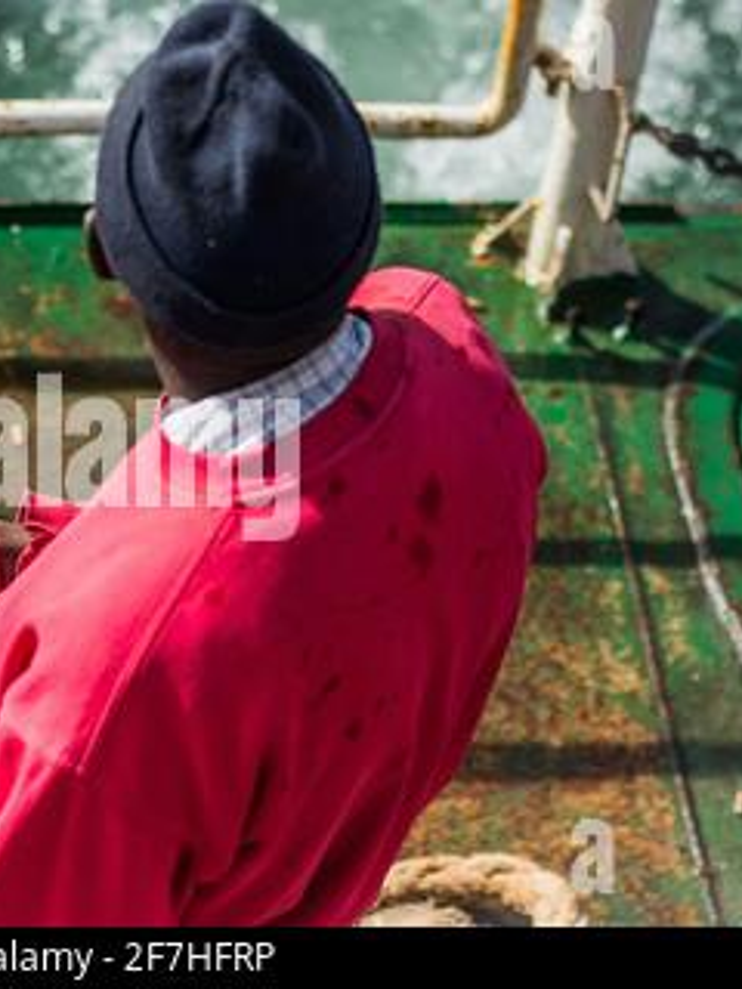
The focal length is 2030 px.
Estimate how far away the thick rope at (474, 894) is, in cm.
312.3
